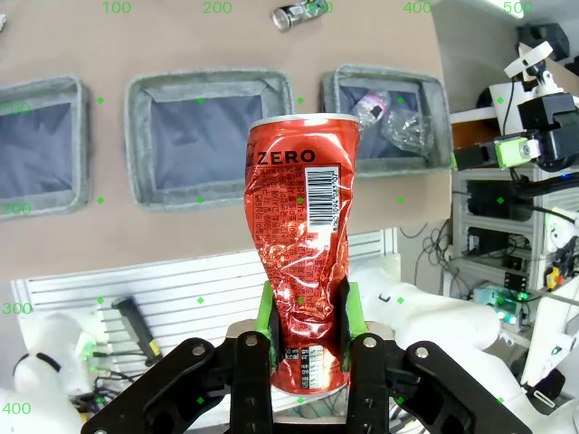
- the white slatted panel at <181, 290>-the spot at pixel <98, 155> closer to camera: spot at pixel <98, 155>
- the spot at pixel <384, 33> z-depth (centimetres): 67.2
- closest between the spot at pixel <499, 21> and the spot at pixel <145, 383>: spot at pixel <145, 383>
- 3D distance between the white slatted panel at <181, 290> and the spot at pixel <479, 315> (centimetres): 65.2
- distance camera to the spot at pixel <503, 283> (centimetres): 149.2
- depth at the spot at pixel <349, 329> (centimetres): 11.7
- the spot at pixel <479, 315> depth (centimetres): 56.1
